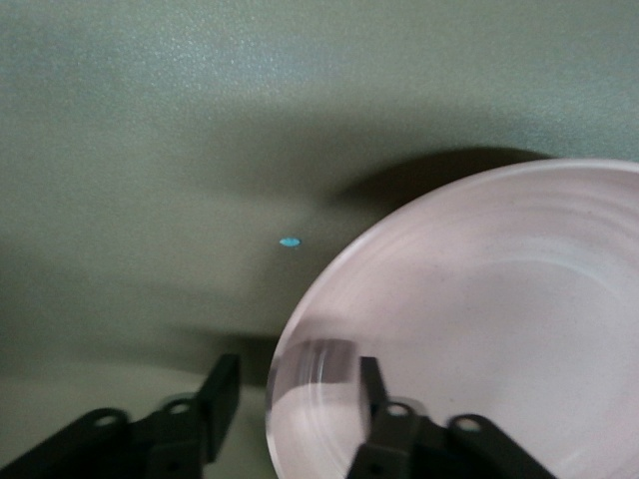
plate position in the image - (480, 330)
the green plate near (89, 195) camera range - can't see any green plate
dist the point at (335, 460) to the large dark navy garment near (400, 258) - not in the image
